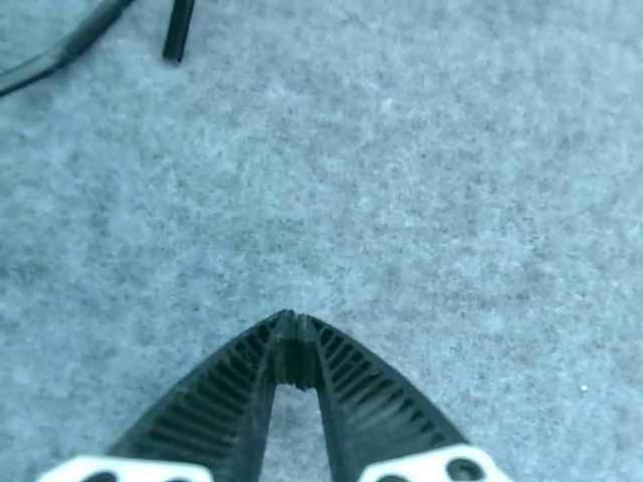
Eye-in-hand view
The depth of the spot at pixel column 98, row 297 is 0.122 metres.
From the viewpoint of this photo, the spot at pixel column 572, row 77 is 0.152 metres away.
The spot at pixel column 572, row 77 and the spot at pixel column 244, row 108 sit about 0.109 metres from each other.
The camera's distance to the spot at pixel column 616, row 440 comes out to 0.139 metres.
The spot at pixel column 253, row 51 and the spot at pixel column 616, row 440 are 0.163 metres apart.
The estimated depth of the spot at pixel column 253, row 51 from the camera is 0.137 metres.
